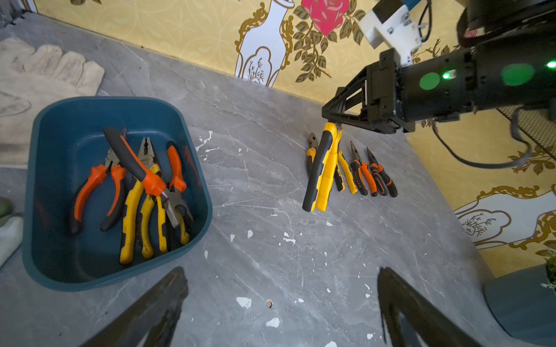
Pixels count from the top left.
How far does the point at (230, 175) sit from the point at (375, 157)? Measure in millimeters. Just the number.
432

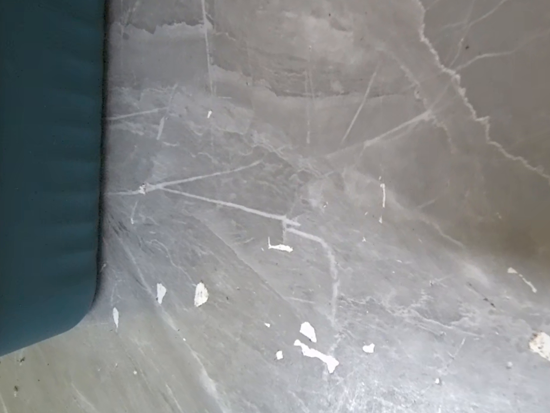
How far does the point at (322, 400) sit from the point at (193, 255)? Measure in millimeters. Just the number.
95

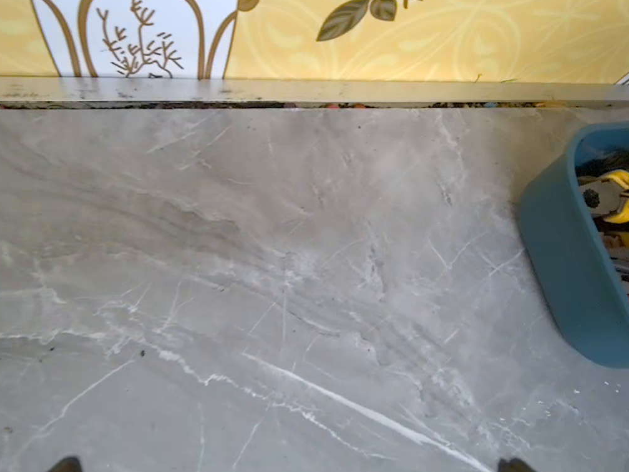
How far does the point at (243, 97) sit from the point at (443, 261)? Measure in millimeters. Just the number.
190

